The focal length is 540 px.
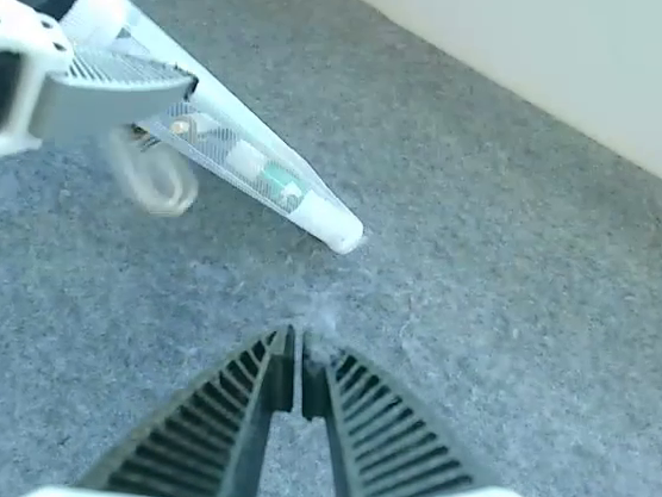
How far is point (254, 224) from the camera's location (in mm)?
361

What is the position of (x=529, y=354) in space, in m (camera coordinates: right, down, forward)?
(0.125, 0.067, 0.341)

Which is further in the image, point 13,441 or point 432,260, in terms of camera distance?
point 432,260

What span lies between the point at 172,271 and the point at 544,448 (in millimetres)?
240

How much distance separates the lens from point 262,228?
36.0 centimetres

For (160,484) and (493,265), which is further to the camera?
(493,265)

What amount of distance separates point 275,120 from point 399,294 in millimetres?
177

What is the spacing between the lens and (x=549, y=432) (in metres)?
0.31

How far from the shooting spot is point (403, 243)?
37.6 centimetres

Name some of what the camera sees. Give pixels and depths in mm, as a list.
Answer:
- pouch [216, 117]: 241 mm

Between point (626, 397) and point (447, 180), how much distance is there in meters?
0.19

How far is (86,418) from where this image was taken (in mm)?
271

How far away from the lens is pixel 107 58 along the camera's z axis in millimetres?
187

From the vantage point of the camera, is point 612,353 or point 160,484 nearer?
point 160,484

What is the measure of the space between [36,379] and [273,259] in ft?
0.47

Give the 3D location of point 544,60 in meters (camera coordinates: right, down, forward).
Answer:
(0.196, -0.173, 0.488)

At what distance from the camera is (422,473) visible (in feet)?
0.28

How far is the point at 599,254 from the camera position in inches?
15.97
